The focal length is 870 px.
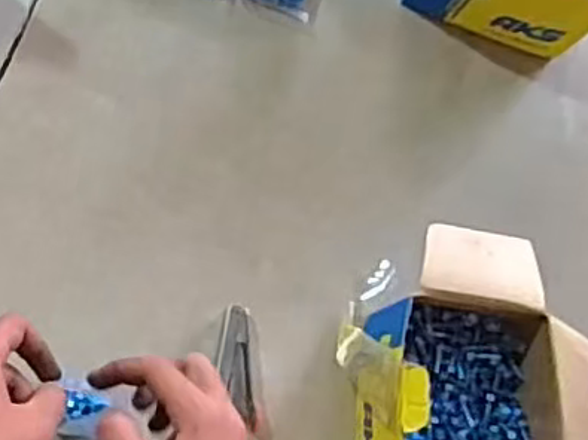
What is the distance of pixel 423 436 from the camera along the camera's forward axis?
25.03 inches

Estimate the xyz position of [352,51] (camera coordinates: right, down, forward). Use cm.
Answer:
(4.7, -14.9, 79.2)

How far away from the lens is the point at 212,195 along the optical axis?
2.377ft

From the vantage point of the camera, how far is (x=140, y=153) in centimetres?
71.4

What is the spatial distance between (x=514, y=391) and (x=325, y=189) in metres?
0.205

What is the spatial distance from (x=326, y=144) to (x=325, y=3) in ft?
0.437

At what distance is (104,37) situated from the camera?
0.724m

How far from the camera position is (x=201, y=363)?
0.547 meters

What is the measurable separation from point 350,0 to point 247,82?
0.125 m

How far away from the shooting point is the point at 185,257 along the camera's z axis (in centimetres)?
70.1

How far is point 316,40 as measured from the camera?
0.785 meters

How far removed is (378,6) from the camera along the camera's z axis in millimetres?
808

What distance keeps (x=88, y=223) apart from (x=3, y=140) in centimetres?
9.9

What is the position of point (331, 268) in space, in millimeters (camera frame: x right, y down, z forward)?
(25, 38, 728)

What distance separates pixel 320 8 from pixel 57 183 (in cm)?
28.6

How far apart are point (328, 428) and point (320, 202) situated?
18.0 centimetres

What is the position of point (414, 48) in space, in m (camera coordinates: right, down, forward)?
(0.099, -0.151, 0.803)

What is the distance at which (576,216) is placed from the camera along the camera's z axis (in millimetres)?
813
